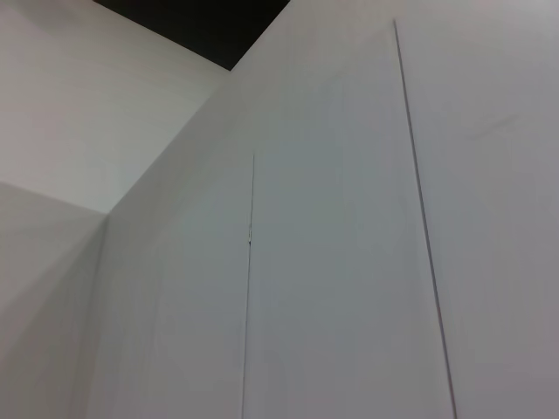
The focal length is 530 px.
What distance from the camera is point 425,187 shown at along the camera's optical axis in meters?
0.592

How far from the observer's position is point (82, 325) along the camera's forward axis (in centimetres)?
172.2

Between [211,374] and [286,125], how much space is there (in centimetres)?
44.7

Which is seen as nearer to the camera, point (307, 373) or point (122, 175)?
point (307, 373)

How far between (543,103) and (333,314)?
13.18 inches

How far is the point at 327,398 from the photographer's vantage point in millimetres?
626

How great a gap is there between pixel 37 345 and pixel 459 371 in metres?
1.470

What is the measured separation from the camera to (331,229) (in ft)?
2.363

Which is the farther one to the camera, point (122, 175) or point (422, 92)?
point (122, 175)

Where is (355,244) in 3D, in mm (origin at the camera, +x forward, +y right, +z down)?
(663, 89, 43)

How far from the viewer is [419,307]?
0.548 metres

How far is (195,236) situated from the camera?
115.7 centimetres

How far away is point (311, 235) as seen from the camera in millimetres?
759

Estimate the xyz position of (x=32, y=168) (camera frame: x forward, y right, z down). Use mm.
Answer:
(1811, -857, -142)

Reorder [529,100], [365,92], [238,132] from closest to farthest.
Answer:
[529,100]
[365,92]
[238,132]

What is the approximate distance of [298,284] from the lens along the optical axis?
74.9 centimetres

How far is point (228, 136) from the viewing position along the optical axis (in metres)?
1.175

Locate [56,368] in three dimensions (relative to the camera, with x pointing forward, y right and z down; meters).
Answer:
(1.623, -0.696, 0.481)

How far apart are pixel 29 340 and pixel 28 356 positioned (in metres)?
0.049

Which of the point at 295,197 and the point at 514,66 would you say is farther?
the point at 295,197

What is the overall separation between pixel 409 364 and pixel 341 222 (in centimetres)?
22.2

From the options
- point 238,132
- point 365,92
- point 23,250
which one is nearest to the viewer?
point 365,92

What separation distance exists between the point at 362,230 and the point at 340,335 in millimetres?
132
